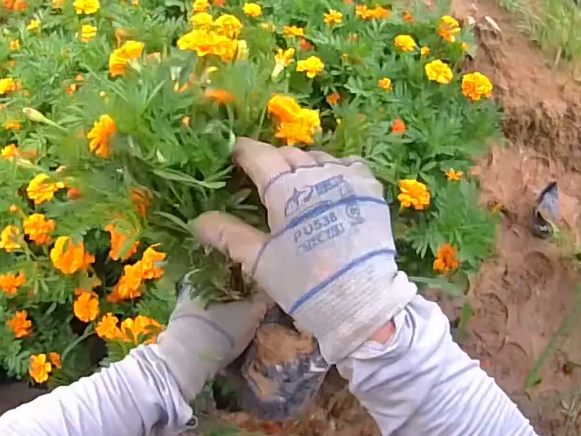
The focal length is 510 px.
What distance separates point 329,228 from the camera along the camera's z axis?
0.27 metres

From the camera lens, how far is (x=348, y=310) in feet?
0.85

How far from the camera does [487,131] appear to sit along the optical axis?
600mm

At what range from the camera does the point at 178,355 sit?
0.35 meters

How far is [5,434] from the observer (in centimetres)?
27.4

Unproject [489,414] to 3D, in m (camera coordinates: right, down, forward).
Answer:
(0.121, 0.110, 0.264)

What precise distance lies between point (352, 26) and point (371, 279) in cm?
53.6

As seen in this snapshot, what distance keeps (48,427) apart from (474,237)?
43.4cm

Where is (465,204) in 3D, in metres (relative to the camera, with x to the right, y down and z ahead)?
(0.187, -0.018, 0.516)

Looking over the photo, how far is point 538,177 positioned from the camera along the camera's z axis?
2.911 feet

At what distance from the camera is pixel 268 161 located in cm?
28.3

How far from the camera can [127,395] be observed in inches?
12.67

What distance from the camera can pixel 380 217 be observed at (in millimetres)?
291

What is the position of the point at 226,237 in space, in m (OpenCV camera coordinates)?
(-0.038, 0.012, 0.299)
